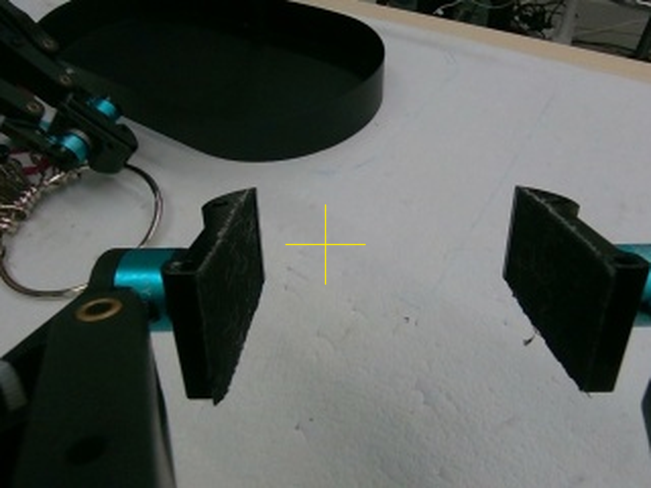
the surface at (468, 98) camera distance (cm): 29.9
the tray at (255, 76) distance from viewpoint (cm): 34.0
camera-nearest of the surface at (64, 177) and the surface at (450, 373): surface at (450, 373)
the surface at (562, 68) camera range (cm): 31.7
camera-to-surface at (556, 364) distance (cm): 16.9
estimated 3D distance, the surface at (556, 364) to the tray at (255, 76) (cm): 28.5
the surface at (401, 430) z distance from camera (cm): 15.9
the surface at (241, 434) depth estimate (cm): 16.4
